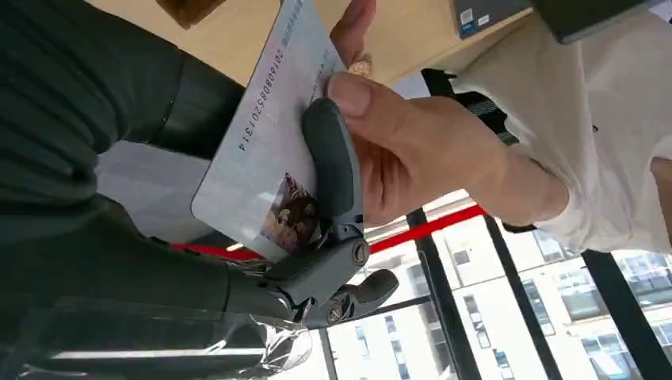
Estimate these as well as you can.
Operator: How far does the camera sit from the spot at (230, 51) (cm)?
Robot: 44.9 cm
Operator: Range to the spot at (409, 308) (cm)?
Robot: 346.2 cm
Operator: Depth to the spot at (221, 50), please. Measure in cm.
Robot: 44.4 cm
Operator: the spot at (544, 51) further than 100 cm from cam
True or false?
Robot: false
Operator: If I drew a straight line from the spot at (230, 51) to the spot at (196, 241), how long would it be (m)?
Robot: 3.403 m
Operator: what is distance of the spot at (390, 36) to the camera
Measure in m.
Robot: 0.498 m
